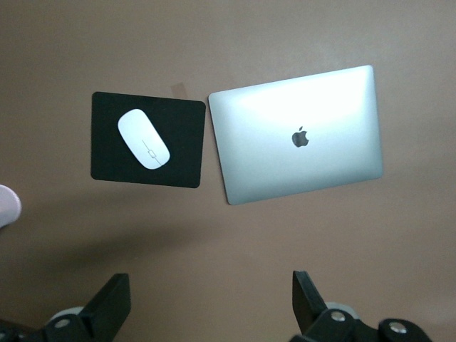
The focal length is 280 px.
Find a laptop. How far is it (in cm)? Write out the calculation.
Location: (301, 135)
Opposite edges: (218, 150), (378, 121)
Span in pixels = sqrt((378 - 218)**2 + (150 - 121)**2) = 163 px
Physical span ~ 30.3 cm
Distance from the camera = focal length * physical span / span in pixels = 280 * 30.3 / 163 = 52.0 cm
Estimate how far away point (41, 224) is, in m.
0.529
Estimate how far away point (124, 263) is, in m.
0.546
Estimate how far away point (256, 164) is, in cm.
51.6
